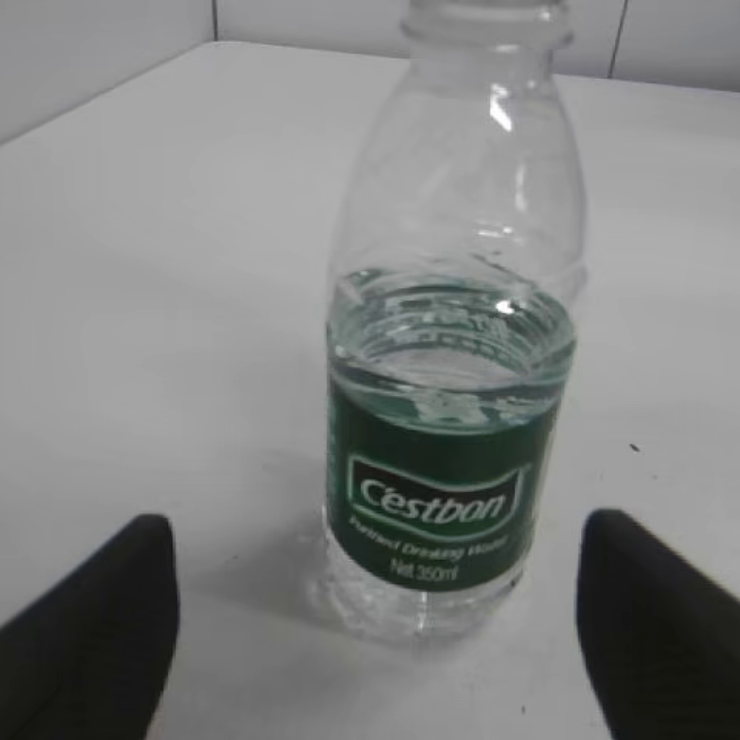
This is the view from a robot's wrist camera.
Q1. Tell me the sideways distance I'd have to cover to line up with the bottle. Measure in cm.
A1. 0.8cm right

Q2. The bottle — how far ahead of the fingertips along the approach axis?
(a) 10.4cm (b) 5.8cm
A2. (b) 5.8cm

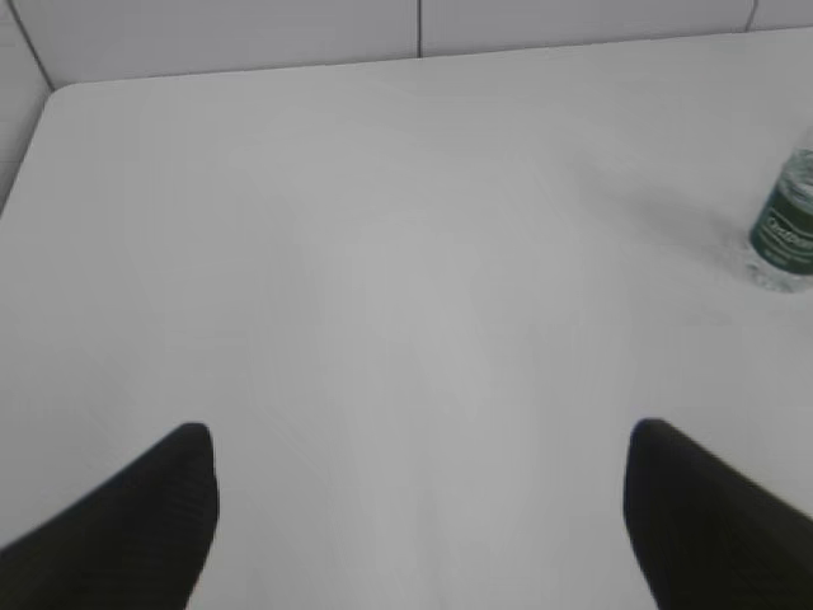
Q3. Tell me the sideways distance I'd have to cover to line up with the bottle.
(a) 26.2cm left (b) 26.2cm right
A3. (b) 26.2cm right

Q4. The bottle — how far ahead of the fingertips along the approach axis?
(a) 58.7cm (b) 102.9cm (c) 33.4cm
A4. (c) 33.4cm

